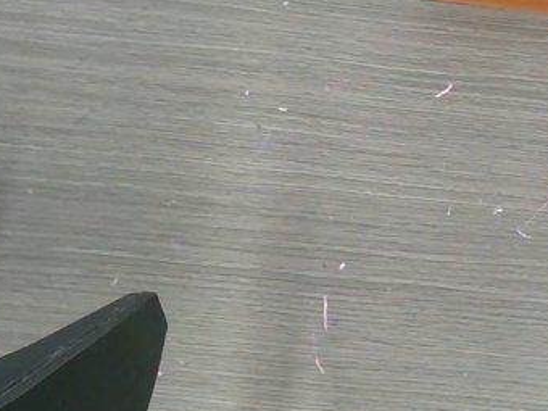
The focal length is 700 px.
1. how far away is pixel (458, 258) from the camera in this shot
349 millimetres.
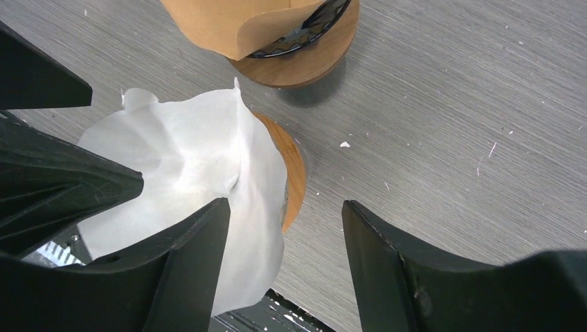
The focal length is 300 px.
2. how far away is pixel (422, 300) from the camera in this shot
63 millimetres.
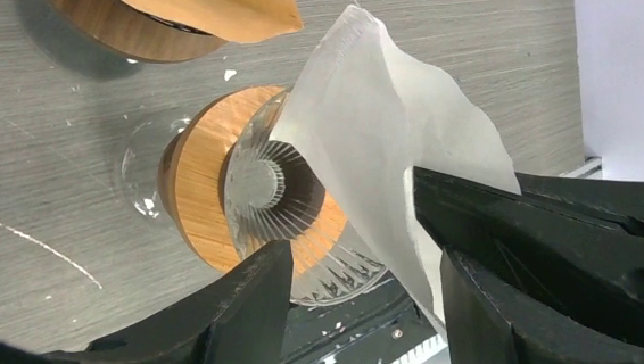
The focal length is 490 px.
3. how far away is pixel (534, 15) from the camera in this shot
599 millimetres.
